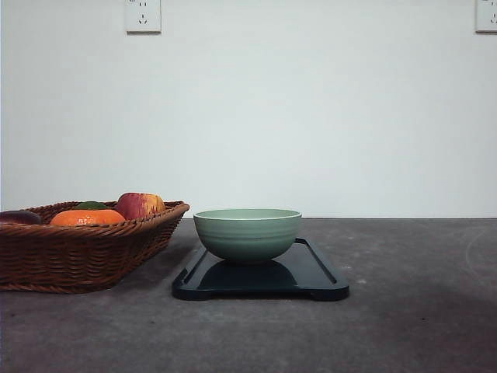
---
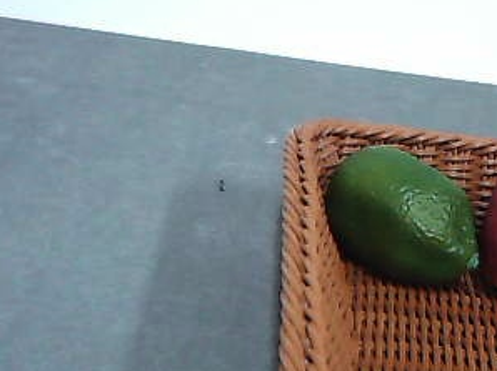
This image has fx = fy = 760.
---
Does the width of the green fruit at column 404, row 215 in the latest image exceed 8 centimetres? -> No.
